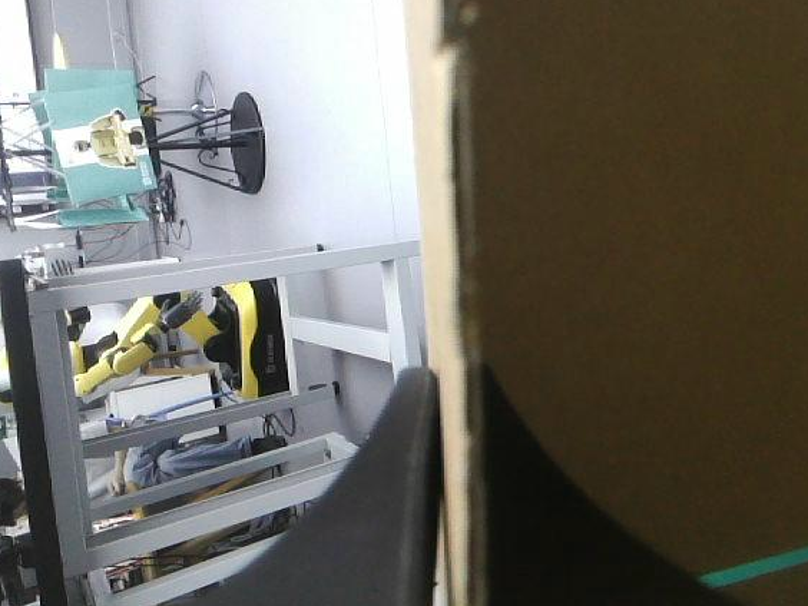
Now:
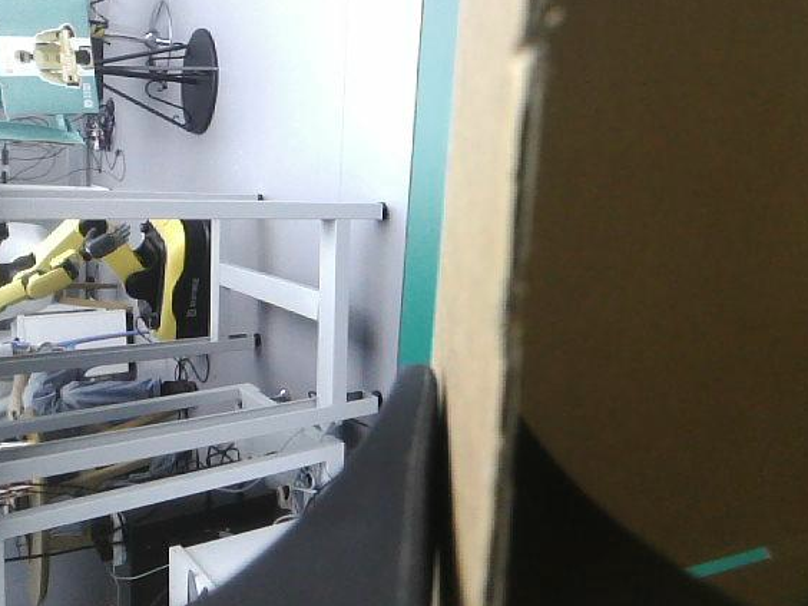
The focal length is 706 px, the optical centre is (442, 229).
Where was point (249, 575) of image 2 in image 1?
on the gripper
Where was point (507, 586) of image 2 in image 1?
on the gripper
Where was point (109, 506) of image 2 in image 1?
[216, 573]
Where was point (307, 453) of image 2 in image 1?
hidden
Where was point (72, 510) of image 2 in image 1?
[182, 581]
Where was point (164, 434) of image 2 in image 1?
[259, 495]
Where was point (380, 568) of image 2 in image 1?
on the gripper
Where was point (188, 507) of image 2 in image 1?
hidden
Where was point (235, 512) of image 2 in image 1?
hidden
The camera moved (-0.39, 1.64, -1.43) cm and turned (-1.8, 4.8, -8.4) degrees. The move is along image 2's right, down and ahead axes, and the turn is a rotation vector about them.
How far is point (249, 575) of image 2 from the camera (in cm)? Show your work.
In image 1: it moves with the camera, so can't triangulate
Depth ≈ 6.3 cm
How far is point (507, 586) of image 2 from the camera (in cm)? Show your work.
In image 1: it moves with the camera, so can't triangulate
Depth ≈ 6.1 cm
